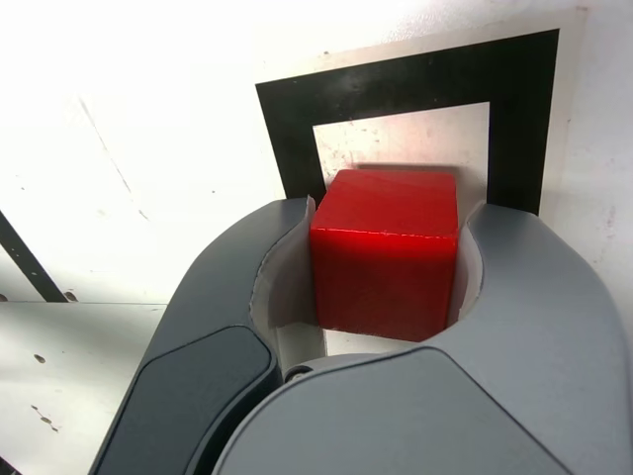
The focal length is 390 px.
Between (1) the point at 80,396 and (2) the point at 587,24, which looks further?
(1) the point at 80,396

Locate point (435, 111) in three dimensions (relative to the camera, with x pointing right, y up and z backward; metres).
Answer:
(0.042, 0.043, -0.132)

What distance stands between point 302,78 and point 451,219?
72 mm

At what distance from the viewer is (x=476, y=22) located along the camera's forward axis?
0.376ft

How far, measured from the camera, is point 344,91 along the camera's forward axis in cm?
13.5

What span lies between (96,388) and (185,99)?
0.270 meters

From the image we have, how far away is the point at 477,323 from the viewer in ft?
0.220

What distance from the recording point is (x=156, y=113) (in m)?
0.157

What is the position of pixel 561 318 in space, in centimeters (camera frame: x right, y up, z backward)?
(4.4, -1.4, -6.7)

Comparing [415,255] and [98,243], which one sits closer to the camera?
[415,255]

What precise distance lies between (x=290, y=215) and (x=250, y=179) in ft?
0.200

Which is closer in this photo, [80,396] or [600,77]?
[600,77]

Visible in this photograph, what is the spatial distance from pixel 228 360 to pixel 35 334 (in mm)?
293

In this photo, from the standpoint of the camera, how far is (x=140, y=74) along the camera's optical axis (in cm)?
14.9

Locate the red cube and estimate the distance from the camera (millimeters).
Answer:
(386,246), 106 millimeters

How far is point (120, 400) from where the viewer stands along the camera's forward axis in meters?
0.313

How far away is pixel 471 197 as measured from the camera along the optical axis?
0.481ft

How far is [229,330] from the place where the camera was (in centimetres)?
7.5
